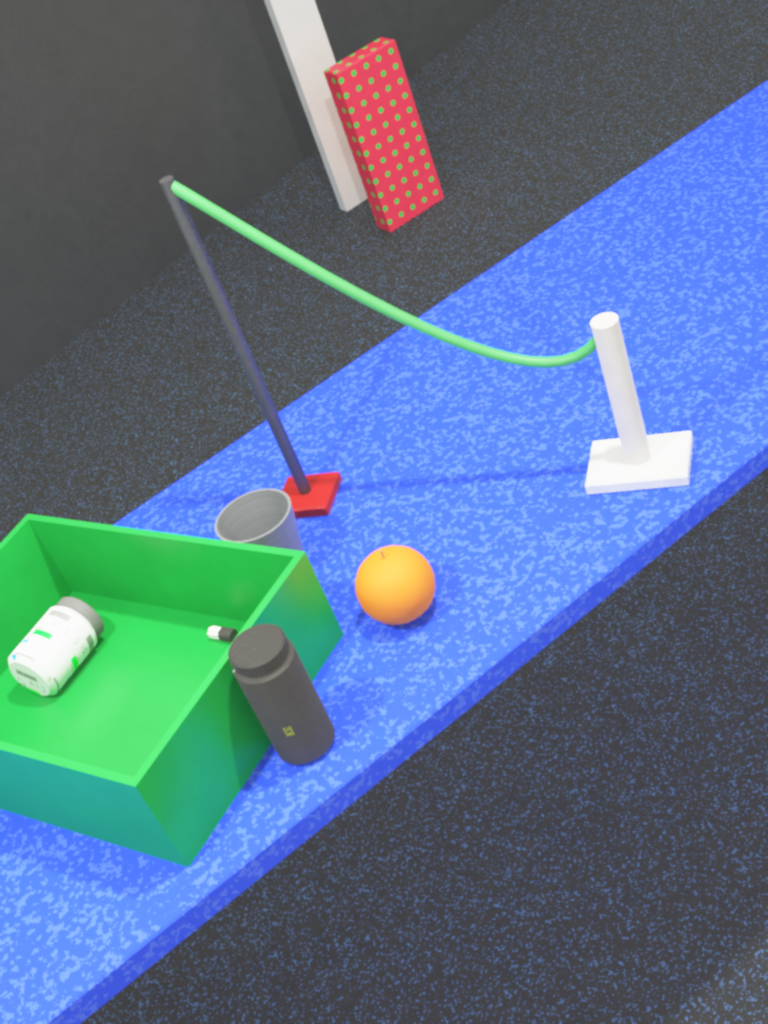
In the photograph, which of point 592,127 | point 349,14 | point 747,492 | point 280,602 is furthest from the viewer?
point 349,14

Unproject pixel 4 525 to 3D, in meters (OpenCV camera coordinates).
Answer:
(-0.973, 0.035, 3.466)

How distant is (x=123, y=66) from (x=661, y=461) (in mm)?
3106

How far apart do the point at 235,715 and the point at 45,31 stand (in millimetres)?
3121

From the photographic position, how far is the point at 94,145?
4.05 m

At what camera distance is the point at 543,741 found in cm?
237.3

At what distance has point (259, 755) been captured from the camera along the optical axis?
1.32 m

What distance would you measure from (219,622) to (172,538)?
0.388 feet

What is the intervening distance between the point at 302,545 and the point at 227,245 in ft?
9.85

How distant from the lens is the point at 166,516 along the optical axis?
1.69 m

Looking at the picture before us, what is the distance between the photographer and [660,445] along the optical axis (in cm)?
147.4

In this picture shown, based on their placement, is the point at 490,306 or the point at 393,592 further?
the point at 490,306

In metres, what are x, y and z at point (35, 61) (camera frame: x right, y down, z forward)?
(-0.993, -1.284, 3.852)

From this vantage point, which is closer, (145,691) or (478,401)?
(145,691)

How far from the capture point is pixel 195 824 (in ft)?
4.09

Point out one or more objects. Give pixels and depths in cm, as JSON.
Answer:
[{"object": "jar", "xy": [56, 646], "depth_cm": 146.6}]

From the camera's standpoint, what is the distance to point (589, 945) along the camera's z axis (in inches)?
80.42

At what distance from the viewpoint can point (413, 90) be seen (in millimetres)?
4845
